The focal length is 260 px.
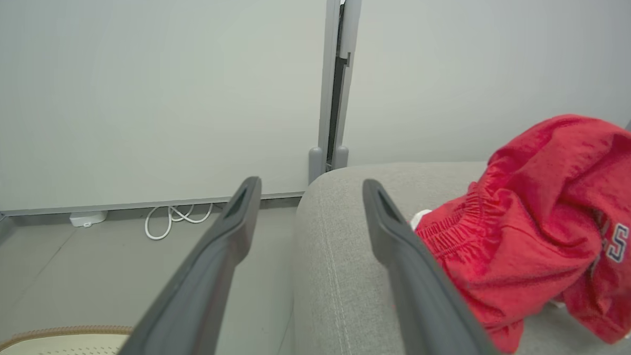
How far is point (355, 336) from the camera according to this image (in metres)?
0.24

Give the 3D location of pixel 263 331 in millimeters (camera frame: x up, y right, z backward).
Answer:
(-339, -115, -562)

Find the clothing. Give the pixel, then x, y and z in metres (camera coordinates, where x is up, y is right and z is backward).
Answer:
(532, 222), at (-0.034, 0.164, -0.191)

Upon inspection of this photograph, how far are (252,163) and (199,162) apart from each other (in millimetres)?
146

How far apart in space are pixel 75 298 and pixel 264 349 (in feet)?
1.56

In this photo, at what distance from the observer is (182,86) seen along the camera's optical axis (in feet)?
1.97

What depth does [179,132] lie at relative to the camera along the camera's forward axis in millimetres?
661

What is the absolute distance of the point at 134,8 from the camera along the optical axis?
1.625 feet

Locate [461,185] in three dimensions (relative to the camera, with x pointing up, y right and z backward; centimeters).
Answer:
(-1.3, 23.6, -41.5)

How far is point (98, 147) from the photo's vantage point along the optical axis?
0.64 meters

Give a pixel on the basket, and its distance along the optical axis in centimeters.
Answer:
(52,348), 39.0 centimeters

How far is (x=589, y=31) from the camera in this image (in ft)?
2.15

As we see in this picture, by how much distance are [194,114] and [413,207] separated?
1.847ft

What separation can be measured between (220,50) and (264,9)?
0.437 feet

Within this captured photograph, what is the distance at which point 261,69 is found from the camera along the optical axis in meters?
0.61

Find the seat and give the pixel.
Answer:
[342, 259]

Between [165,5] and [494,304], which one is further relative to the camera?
[165,5]

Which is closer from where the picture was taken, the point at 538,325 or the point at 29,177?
the point at 538,325

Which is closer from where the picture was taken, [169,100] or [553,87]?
[169,100]

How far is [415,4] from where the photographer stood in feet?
1.89
